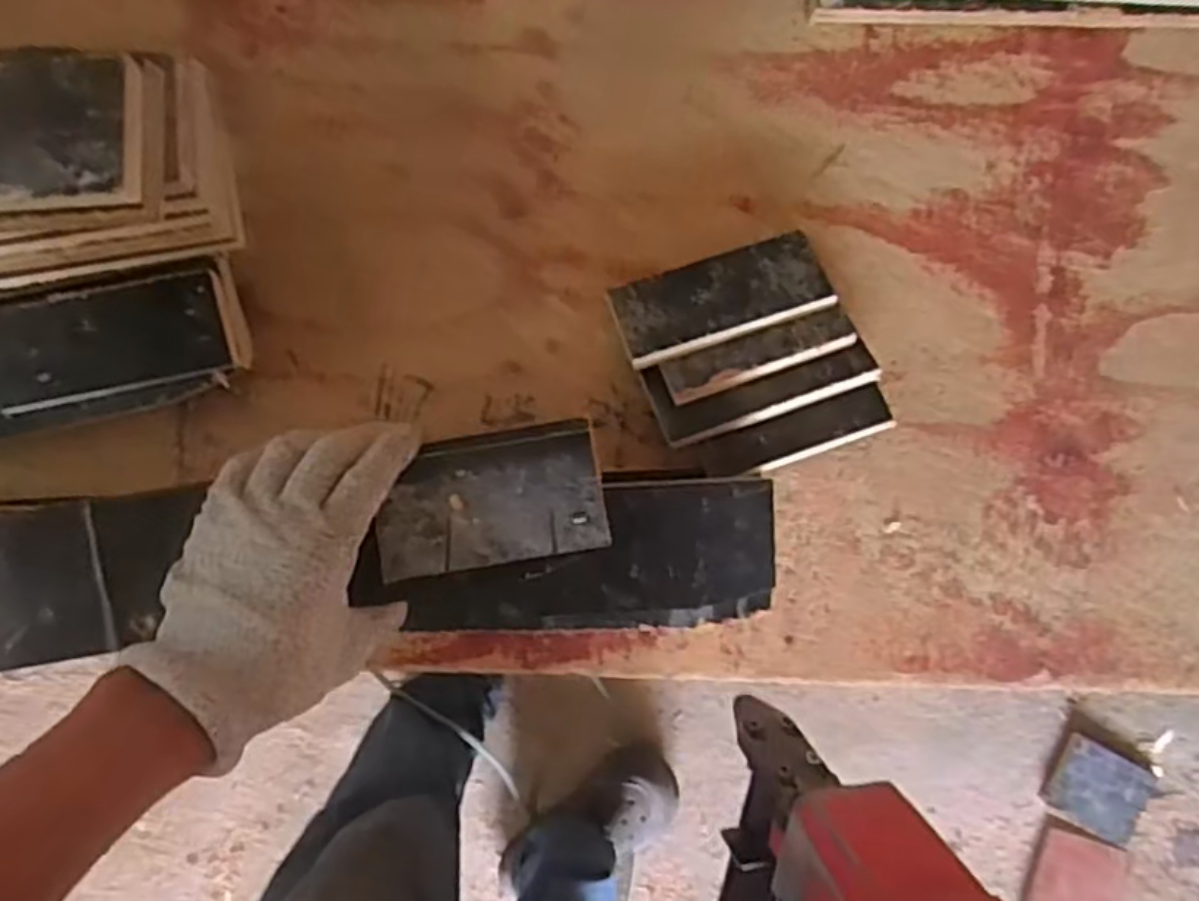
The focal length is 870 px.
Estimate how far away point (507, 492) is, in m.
0.447
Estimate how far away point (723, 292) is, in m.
0.586
